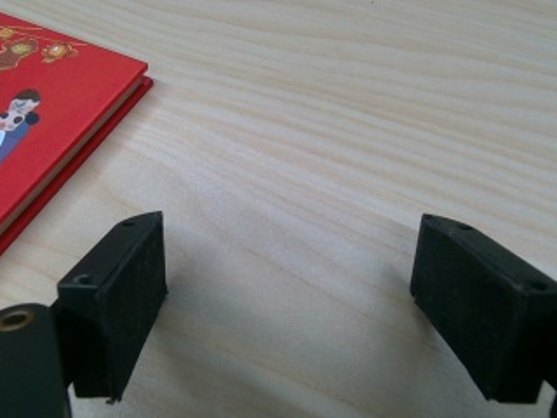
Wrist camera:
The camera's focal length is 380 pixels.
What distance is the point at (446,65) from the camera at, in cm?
The depth is 15.7 cm.
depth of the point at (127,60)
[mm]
Somewhere near 132 mm.
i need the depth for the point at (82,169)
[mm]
Roughly 121 mm from the viewpoint.
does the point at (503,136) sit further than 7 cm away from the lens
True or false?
True
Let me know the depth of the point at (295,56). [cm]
Roughly 15.5 cm.
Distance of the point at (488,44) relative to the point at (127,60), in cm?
Close to 14.7 cm.
